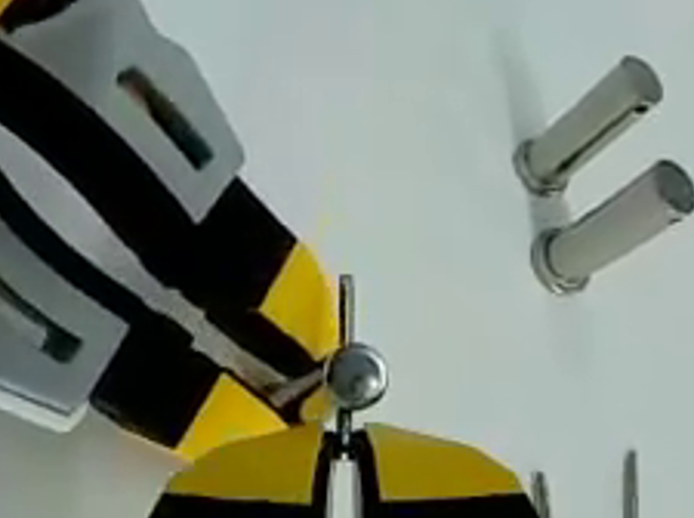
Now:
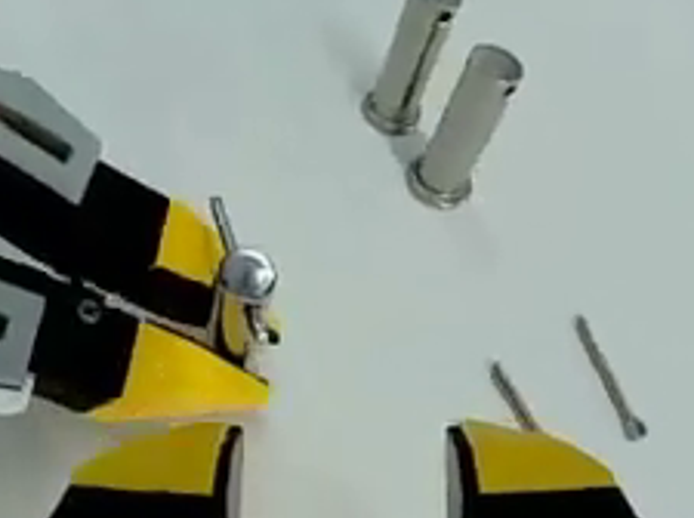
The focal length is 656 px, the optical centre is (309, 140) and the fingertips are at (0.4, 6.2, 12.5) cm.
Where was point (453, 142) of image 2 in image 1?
[596, 235]
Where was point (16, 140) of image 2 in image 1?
[152, 128]
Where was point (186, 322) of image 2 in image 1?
[269, 375]
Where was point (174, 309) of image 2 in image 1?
[268, 353]
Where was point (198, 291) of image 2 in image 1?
[293, 350]
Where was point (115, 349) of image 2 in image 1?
[187, 393]
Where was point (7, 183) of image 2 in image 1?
[126, 173]
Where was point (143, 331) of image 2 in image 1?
[221, 383]
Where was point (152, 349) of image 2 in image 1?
[225, 403]
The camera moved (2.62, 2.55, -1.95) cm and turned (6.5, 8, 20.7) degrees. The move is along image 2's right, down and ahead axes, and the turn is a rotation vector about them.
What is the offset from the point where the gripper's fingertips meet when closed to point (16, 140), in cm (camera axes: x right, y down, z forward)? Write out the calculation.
Match in image 1: (152, 128)
Lens distortion: large, but it has little effect on this depth
With the camera's turn undone = (152, 128) rotated by (-6.5, -8, -20.7) degrees = (71, 279)
Shift in y = 279 - 140 = 139 px
Pixels from centre = 279 - 140 = 139 px
Depth = (focal length * move down - pixels from centre * move ahead) / shift = (656 * 2.55 - 139 * (-1.95)) / 139 = (1672.8 - (-271.05)) / 139 = 1943.85 / 139 = 14.0 cm
Right of the camera ~ -6.7 cm
Down from the camera ~ 0.0 cm
From the fingertips = (right, down, depth) - fingertips = (-6.7, 0.0, 14.0) - (0.4, 6.2, 12.5) = (-7.1, -6.2, 1.5) cm
Between the fingers? no
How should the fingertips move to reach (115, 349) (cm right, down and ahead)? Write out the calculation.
Match in image 1: (187, 393)
Lens distortion: large, but it has little effect on this depth
With the camera's turn undone = (187, 393) rotated by (-6.5, -8, -20.7) degrees = (203, 537)
Shift in y = 537 - 349 = 188 px
Pixels from centre = 537 - 140 = 397 px
Depth = (focal length * move down - pixels from centre * move ahead) / shift = (656 * 2.55 - 397 * (-1.95)) / 188 = (1672.8 - (-774.15)) / 188 = 2446.95 / 188 = 13.0 cm
Right of the camera ~ -4.1 cm
Down from the camera ~ 4.5 cm
From the fingertips = (right, down, depth) - fingertips = (-4.1, 4.5, 13.0) - (0.4, 6.2, 12.5) = (-4.5, -1.7, 0.5) cm
Between the fingers? maybe
